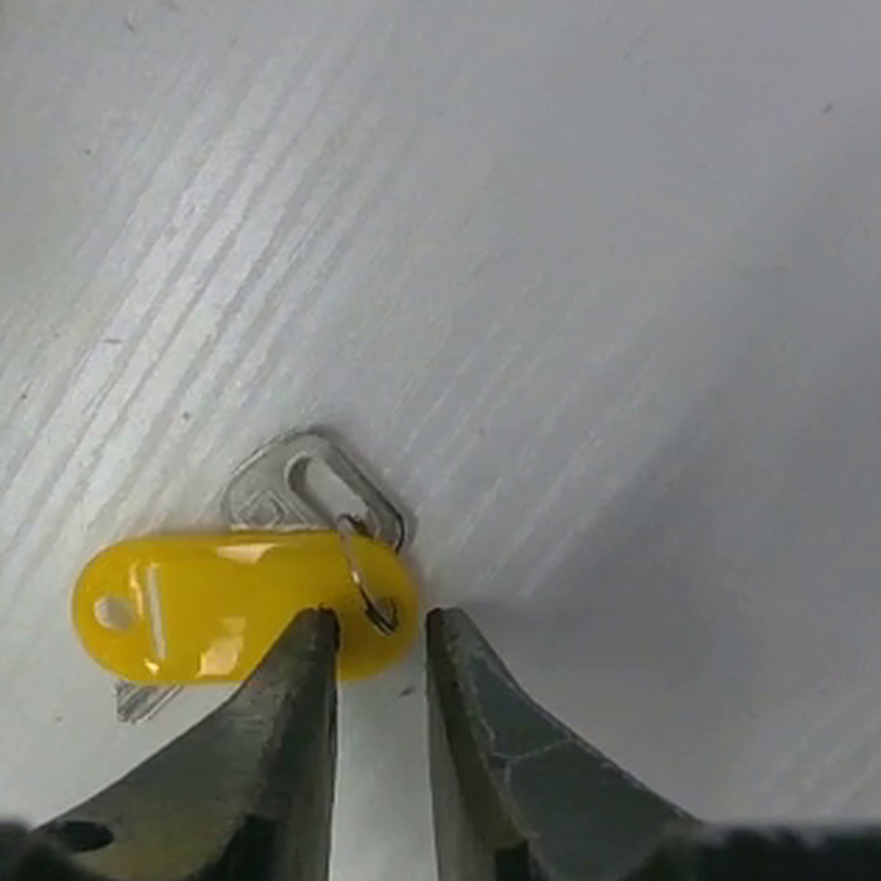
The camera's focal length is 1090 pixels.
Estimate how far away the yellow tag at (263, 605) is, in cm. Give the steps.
Actual size ≈ 4.9 cm
Edge pixels: (73, 611), (416, 601)
Size in the image = √((416 - 73)² + (611 - 601)²) = 343 px
Distance = focal length · actual size / size in the image = 1090 · 4.9 / 343 = 15.6 cm
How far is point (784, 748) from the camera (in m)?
0.148
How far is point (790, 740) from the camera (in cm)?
14.8
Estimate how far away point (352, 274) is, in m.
0.148
